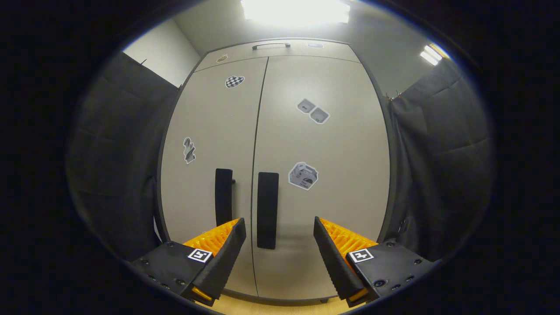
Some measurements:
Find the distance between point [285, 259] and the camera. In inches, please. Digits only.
8.0

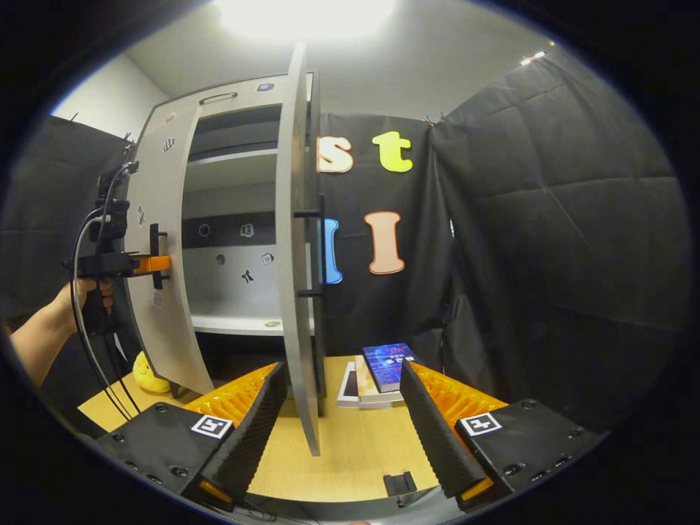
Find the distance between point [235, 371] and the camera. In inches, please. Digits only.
20.4

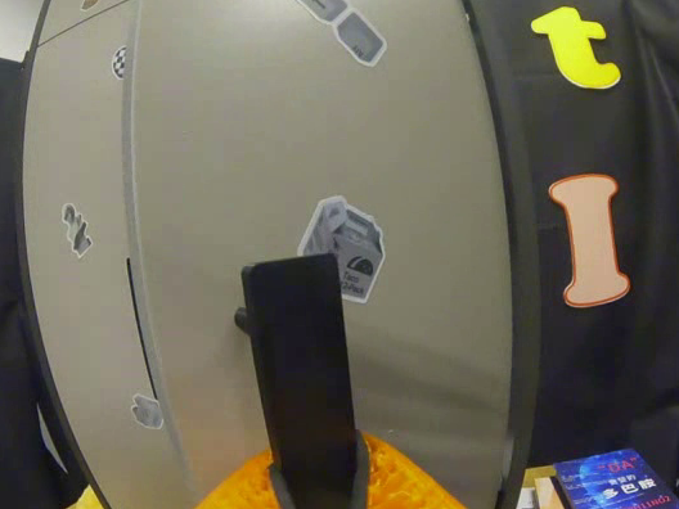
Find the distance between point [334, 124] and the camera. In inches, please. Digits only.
5.9

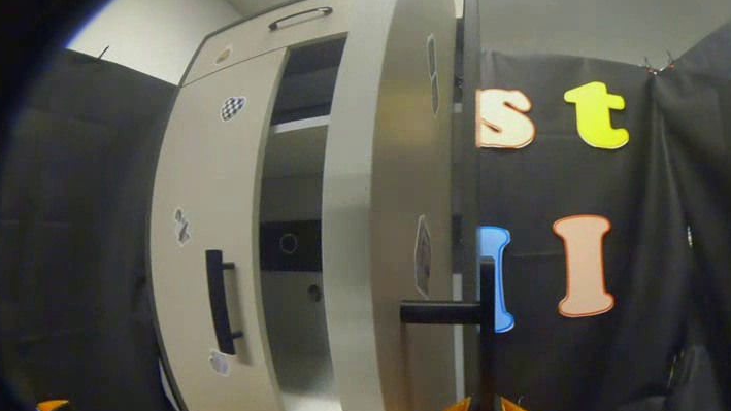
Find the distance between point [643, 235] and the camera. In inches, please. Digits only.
19.0

